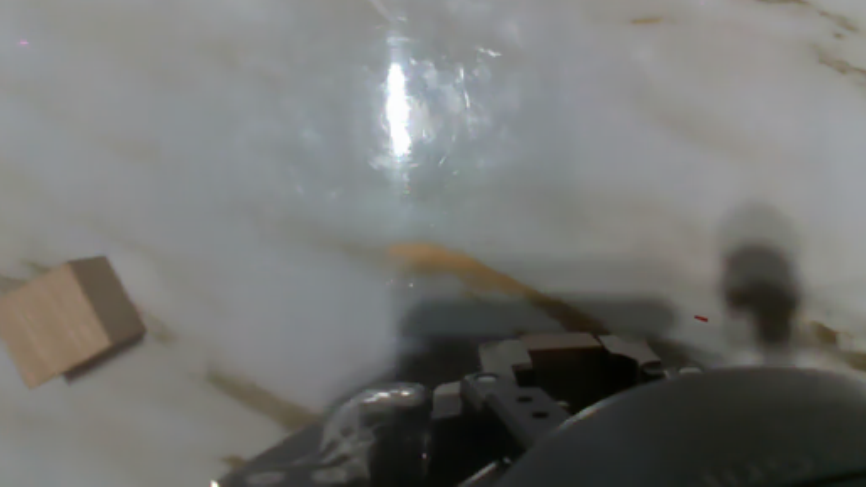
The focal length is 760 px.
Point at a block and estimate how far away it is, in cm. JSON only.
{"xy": [68, 319], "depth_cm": 23.6}
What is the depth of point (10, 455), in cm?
26.2
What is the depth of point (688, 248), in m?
0.27
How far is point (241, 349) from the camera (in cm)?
26.5
